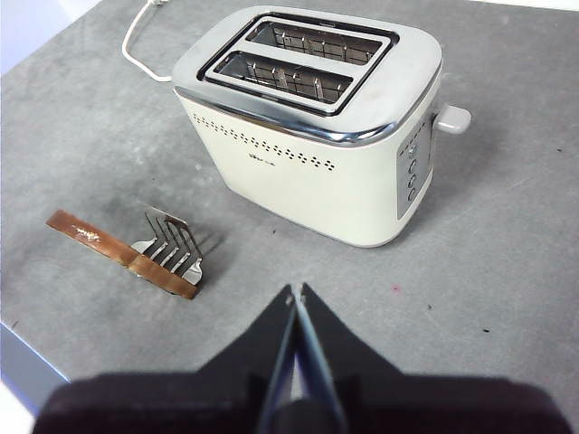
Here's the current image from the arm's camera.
depth reading for pixel (468, 259) (mm) = 430
depth reading for pixel (199, 307) (mm) = 464
depth reading for pixel (186, 326) (mm) = 453
depth reading for pixel (255, 149) (mm) = 395
depth reading for pixel (72, 208) (mm) = 599
depth reading for pixel (137, 291) (mm) = 494
